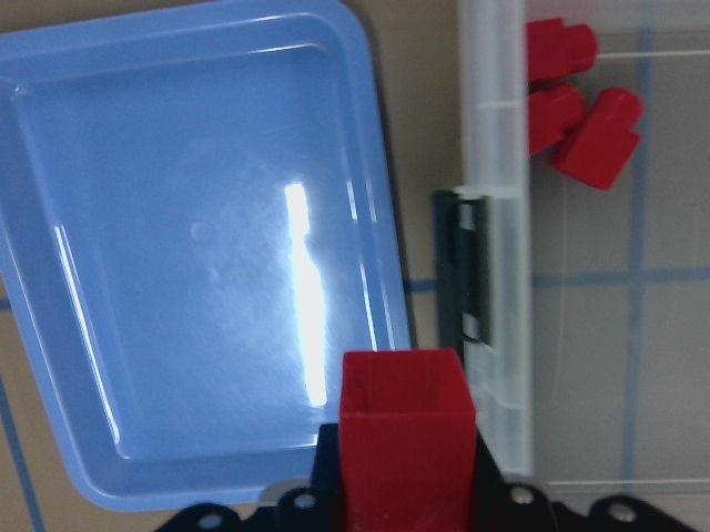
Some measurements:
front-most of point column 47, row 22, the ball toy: No ball toy in view.
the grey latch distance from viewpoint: 190 mm.
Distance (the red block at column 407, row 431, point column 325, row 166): 250 mm.
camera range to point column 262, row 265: 361 mm.
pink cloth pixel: Not in frame.
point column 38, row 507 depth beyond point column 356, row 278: 64 mm.
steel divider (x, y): Not in the image.
